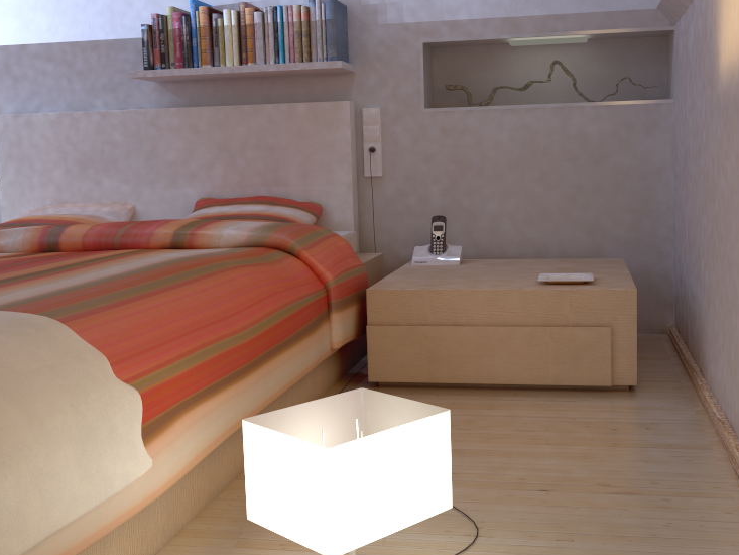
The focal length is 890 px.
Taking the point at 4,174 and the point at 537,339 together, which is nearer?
the point at 537,339

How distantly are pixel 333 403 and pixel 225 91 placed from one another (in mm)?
2602

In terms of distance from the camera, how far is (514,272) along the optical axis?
3196 mm

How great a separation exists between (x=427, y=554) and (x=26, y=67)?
129 inches

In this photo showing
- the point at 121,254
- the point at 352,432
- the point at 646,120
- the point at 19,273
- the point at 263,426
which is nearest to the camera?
the point at 263,426

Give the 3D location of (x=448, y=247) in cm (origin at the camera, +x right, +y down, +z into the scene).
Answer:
(32, -12, 357)

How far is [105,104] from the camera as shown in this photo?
160 inches

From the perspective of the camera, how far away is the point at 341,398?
1616 mm

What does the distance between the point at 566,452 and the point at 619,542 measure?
53 cm

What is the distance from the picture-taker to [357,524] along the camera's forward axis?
4.46 feet

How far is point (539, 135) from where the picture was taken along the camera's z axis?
11.9 feet

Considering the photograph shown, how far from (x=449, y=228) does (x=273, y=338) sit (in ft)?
5.50

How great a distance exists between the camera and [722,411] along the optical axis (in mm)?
2381

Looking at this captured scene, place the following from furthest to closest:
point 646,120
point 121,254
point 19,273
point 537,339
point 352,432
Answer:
1. point 646,120
2. point 537,339
3. point 121,254
4. point 19,273
5. point 352,432

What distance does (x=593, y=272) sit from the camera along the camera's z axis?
312cm

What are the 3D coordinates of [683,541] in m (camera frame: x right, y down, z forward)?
(0.60, 0.51, 1.70)

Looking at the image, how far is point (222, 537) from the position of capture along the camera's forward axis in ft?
6.01

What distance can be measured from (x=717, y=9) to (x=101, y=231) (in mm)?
1977

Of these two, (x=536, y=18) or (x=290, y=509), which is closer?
(x=290, y=509)

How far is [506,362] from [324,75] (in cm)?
162

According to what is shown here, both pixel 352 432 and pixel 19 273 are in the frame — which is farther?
pixel 19 273

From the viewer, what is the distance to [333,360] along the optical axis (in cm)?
299

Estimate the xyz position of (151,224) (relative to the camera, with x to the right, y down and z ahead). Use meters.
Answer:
(-0.71, -0.17, 2.96)
